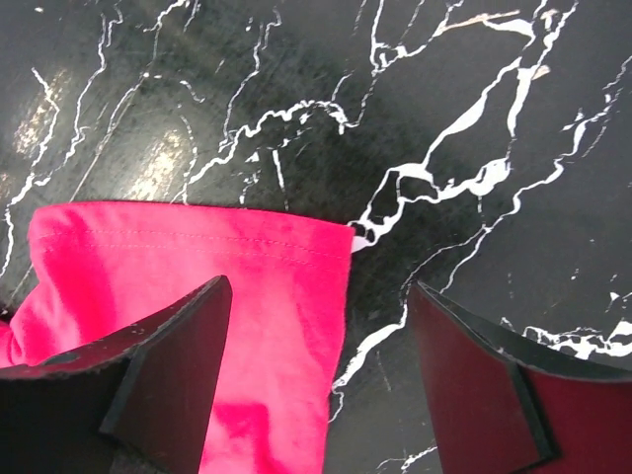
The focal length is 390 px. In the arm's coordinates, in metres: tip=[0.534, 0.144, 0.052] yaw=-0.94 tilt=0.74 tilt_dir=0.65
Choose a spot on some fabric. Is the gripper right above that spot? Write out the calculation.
Fabric: pixel (113, 262)
Spot straight below the gripper: (317, 272)
Offset right in the image ≈ -0.097 m
Offset up in the image ≈ 0.006 m
Image right, in the arm's axes = (cos(yaw), sin(yaw)) = (cos(-0.94), sin(-0.94)) = (0.590, -0.808)
Image up, in the arm's axes = (-sin(yaw), cos(yaw)) = (0.808, 0.590)
Move = offset right × image right + offset up × image up = -0.097 × (0.590, -0.808) + 0.006 × (0.808, 0.590) = (-0.052, 0.082) m
Goal = tip + move = (0.534, 0.144) + (-0.052, 0.082) = (0.482, 0.226) m
Length of the move = √((-0.052)² + 0.082²) = 0.097 m
Lined up (within 0.02 m)? 0.097 ≥ 0.02, so no
